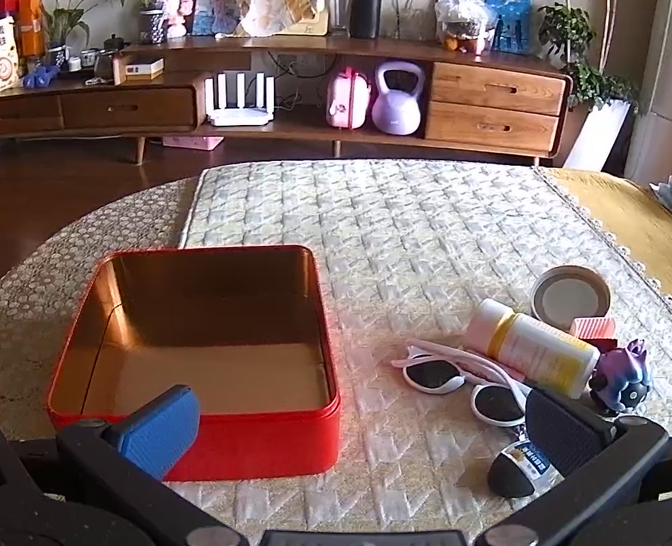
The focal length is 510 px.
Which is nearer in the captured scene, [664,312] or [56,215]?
[664,312]

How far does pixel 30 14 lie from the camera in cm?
172.0

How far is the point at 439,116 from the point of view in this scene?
1.725 m

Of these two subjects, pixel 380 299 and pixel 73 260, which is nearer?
pixel 380 299

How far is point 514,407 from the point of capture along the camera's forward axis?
33.7 cm

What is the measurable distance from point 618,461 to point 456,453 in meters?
0.271

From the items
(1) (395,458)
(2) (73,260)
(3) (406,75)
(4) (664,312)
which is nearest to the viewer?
(1) (395,458)

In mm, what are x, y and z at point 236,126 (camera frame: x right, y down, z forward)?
(-374, -545, 1829)

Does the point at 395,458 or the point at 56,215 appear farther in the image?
the point at 56,215

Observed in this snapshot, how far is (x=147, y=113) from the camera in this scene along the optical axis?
1.745m

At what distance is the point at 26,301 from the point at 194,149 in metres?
1.685

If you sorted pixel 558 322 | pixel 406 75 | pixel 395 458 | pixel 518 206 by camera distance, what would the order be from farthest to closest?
pixel 406 75, pixel 518 206, pixel 558 322, pixel 395 458

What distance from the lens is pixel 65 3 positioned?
177.6cm

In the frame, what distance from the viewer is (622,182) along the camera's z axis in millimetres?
750

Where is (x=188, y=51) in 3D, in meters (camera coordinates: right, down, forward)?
(-0.546, -0.802, 1.684)

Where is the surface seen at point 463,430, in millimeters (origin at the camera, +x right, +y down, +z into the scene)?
(90, 113, 344)

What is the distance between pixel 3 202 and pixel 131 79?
0.687 m

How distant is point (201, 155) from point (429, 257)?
165.4 centimetres

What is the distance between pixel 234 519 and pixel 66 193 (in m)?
1.767

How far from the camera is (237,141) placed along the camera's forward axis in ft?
6.823

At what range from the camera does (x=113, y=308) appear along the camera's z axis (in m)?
0.417

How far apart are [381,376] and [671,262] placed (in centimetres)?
43.5

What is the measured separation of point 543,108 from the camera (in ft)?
5.505
